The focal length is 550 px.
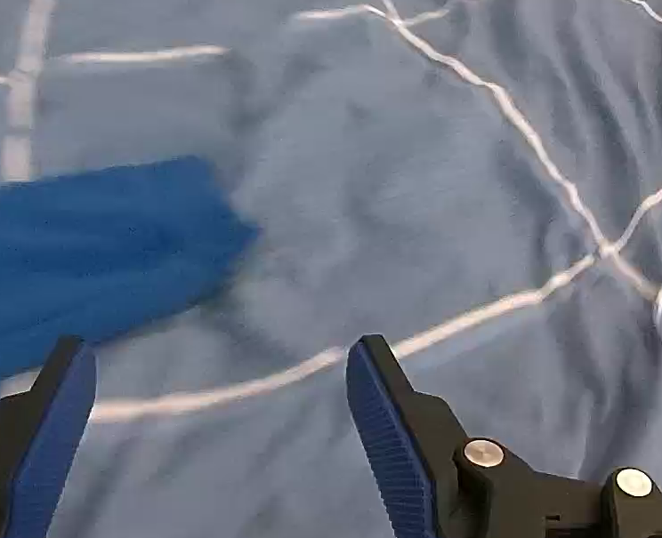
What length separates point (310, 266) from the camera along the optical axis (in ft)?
0.915

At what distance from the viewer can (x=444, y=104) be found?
0.372m

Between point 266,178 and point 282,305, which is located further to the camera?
point 266,178

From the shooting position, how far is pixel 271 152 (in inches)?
12.60

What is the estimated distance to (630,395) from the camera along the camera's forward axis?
0.741 ft

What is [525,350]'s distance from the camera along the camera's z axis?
0.836 feet

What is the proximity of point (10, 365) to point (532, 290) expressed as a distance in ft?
0.868

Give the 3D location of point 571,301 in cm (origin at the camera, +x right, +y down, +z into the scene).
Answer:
(13.1, 2.1, 27.8)

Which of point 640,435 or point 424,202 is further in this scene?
point 424,202

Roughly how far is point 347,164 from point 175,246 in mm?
116

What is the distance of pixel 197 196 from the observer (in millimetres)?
295

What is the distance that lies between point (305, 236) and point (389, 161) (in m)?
0.079

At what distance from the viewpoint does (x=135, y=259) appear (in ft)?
0.878

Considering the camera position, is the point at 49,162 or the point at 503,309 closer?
the point at 503,309

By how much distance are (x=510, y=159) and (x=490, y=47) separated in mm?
156

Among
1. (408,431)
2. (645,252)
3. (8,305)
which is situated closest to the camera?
(408,431)

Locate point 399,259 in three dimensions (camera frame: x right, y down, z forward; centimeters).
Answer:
(3.6, -0.5, 28.8)

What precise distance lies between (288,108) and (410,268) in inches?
5.31

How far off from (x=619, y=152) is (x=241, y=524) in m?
0.347

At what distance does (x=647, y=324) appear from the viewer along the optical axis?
0.847 feet

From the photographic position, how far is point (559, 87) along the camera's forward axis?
0.410 meters

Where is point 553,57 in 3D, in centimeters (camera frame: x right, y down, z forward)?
(20.6, -17.8, 43.7)

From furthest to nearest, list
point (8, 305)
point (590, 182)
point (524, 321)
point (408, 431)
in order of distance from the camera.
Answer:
point (590, 182)
point (524, 321)
point (8, 305)
point (408, 431)
